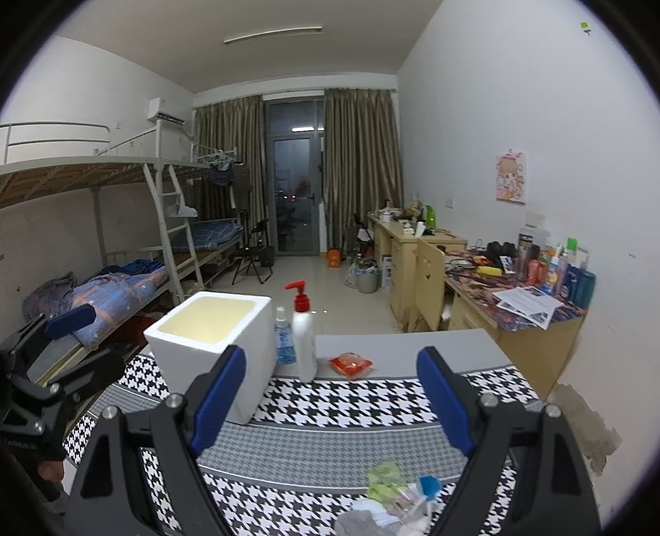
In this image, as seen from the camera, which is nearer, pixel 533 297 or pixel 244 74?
pixel 533 297

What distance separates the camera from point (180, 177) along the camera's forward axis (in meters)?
2.899

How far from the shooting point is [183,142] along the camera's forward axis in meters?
3.123

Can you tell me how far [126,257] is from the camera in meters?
2.103

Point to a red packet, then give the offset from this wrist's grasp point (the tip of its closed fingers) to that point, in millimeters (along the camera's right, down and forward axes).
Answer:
(350, 365), offset (38, 130, 353)

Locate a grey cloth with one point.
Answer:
(363,520)

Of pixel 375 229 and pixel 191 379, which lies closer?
pixel 191 379

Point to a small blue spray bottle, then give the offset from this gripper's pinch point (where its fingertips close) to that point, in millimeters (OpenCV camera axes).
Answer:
(284, 338), offset (-96, 82, 378)

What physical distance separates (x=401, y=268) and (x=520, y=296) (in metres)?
1.163

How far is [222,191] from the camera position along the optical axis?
3636mm

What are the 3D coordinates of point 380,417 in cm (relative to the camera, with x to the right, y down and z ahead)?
(8.4, 23.2, 37.9)

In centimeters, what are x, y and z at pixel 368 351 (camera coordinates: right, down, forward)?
(8.6, 16.2, 55.9)

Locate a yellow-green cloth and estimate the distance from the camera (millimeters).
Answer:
(383, 480), 227 millimeters

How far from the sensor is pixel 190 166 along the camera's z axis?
84.20 inches

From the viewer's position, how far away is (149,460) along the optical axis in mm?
245

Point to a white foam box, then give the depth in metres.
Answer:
(210, 346), 0.310 metres

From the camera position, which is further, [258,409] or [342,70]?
[342,70]

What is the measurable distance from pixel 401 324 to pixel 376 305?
465 millimetres

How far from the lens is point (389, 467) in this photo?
241 mm

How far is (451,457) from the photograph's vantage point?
28.1 cm

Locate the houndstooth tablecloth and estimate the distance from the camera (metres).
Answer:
(330,404), 0.413 metres

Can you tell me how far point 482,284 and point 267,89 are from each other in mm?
4132

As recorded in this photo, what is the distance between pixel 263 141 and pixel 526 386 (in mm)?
4136
